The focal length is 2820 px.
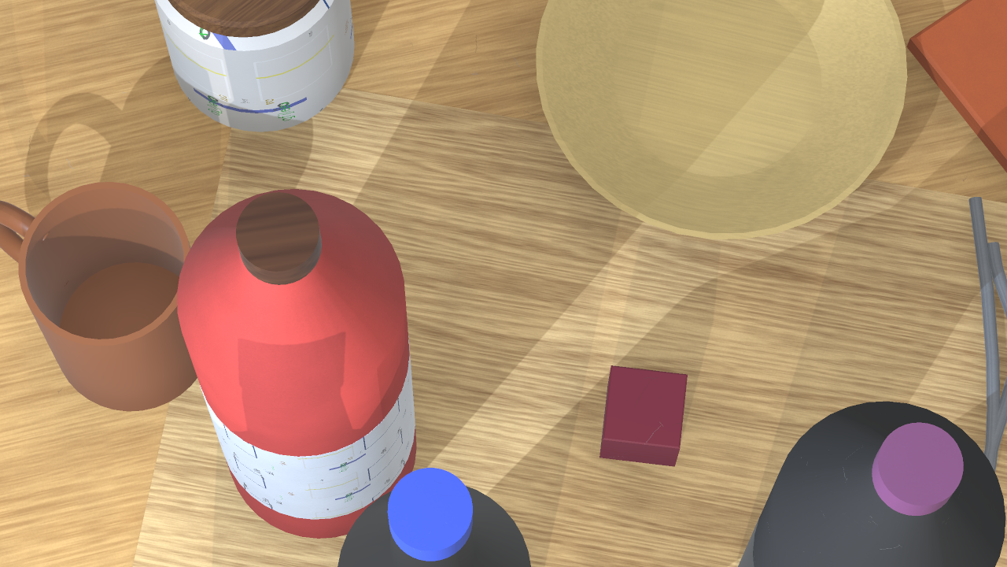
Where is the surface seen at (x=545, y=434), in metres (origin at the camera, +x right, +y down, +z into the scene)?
(0.020, 0.070, 1.310)

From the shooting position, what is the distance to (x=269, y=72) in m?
1.28

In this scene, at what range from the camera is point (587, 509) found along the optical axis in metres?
1.30

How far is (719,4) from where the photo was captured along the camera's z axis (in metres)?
1.37

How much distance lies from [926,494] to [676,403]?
11.94 inches

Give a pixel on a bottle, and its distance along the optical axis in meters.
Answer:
[302,357], 1.055 meters

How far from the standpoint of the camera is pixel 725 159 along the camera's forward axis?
1.35 m

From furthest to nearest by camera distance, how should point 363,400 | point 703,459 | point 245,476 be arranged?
point 703,459 > point 245,476 > point 363,400

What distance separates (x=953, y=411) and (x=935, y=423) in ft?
0.87

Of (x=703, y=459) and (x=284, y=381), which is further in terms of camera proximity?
(x=703, y=459)

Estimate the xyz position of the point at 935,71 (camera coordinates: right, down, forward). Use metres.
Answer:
(0.207, -0.102, 1.355)

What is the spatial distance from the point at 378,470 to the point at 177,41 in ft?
0.72

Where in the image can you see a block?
(643, 416)

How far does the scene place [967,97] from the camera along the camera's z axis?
1347 millimetres

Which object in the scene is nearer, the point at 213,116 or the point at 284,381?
the point at 284,381

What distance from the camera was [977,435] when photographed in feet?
4.31

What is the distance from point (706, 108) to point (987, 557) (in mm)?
368

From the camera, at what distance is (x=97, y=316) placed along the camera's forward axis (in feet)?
4.33

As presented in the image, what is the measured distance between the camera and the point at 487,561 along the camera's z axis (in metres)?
1.06
